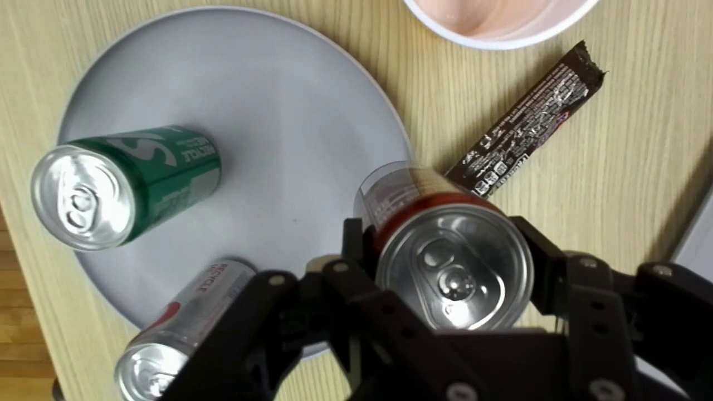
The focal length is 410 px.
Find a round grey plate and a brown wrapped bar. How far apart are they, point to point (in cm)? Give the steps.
Round grey plate: pixel (267, 83), depth ≈ 28.2 cm
Brown wrapped bar: pixel (529, 120), depth ≈ 25.6 cm
Difference across the image ≈ 17.3 cm
Depth difference = 28.2 - 25.6 = 2.6 cm
Total distance = sqrt(difference across the image^2 + depth difference^2) = sqrt(17.3^2 + 2.6^2) = 17.5 cm
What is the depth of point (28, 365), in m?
1.22
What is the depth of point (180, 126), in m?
0.29
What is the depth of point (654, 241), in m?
0.30
